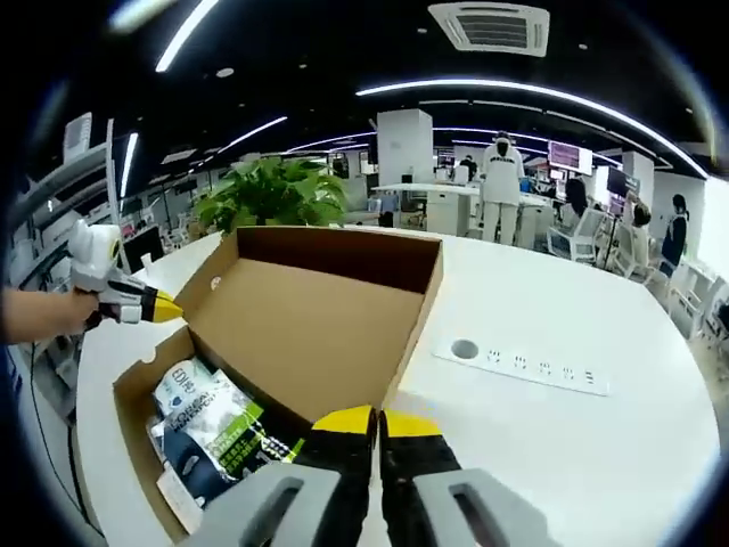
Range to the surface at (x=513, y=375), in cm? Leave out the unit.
27.4
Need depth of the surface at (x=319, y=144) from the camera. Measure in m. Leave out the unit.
5.281
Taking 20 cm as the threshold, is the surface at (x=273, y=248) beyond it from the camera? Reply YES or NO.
YES
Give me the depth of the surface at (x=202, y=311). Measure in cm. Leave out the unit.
26.4
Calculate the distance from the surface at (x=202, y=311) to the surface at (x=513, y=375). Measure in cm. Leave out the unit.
42.9
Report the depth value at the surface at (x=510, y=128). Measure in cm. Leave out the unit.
424.9
